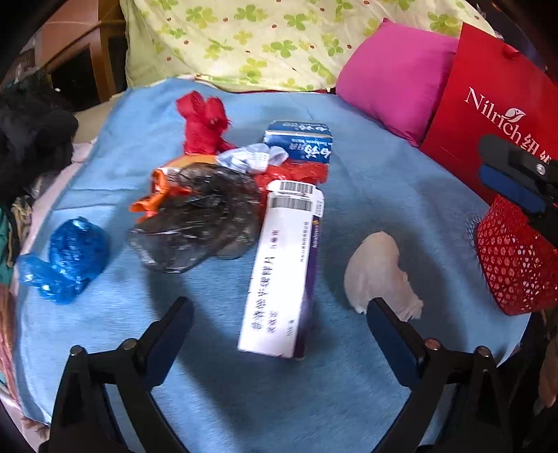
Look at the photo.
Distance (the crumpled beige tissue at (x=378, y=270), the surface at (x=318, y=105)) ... 48.2 centimeters
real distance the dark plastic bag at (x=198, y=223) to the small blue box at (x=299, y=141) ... 18.8 centimeters
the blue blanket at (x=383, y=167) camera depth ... 28.5 centimeters
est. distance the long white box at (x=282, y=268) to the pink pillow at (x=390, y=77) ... 49.1 centimeters
